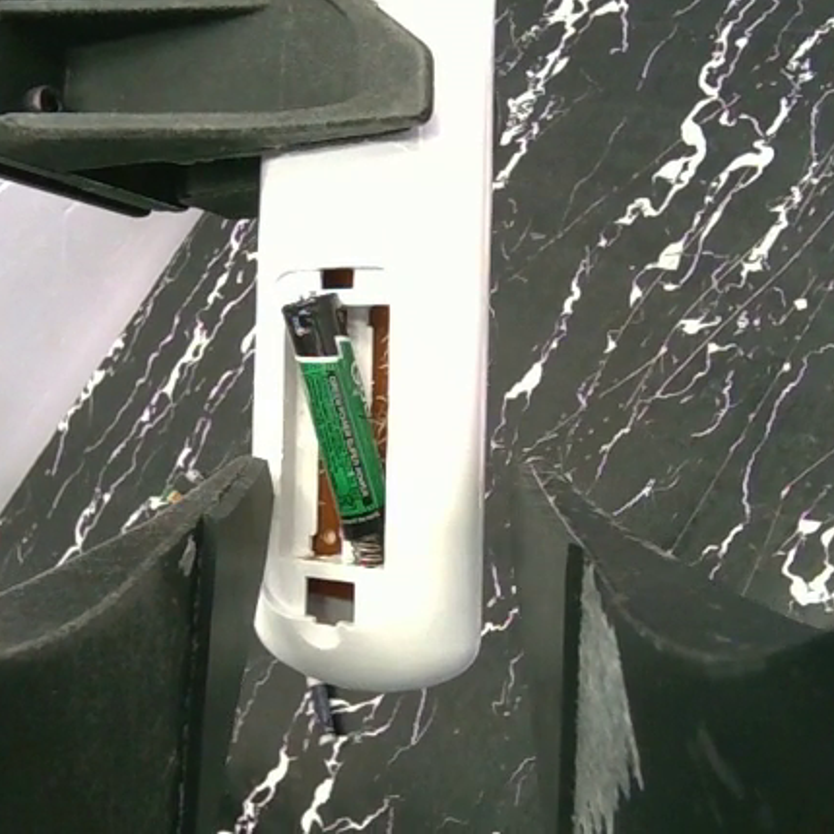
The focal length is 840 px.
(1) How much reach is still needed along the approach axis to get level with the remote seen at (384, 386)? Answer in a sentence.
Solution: The forward offset of the remote seen at (384, 386) from the gripper's fingertips along the tool axis is 11 millimeters.
